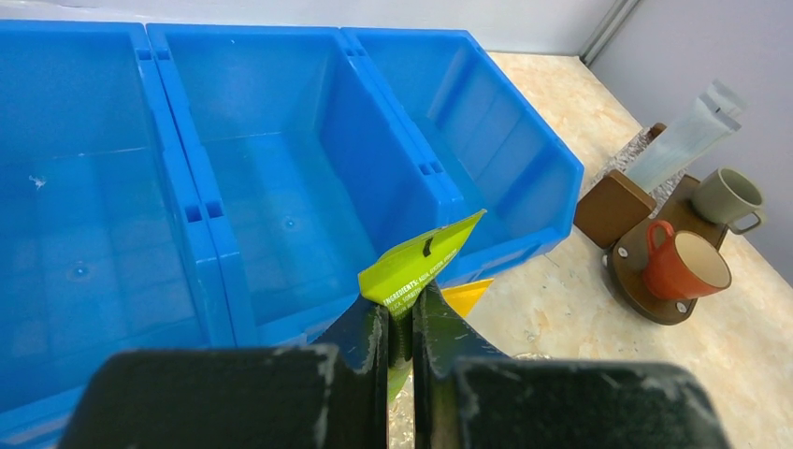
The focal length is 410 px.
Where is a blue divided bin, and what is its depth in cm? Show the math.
Position in the image: (471, 122)
Edge pixels: (436, 31), (525, 260)
Size in the image = √((525 - 436)² + (260 - 31)²) = 246 px
Physical size ≈ 24.5 cm
Distance = focal length · physical size / size in the image = 410 · 24.5 / 246 = 40.8 cm
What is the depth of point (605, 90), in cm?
72.9
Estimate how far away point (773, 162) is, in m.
0.60
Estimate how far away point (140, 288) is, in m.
0.29
